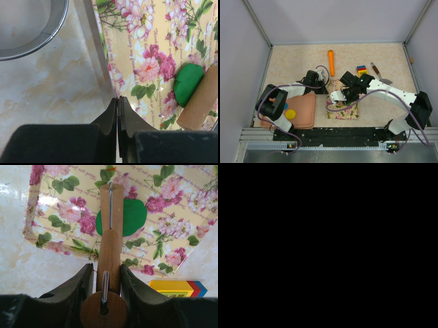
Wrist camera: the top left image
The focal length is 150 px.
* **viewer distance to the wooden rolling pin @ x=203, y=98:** 204 millimeters
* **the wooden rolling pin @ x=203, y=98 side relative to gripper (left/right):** right
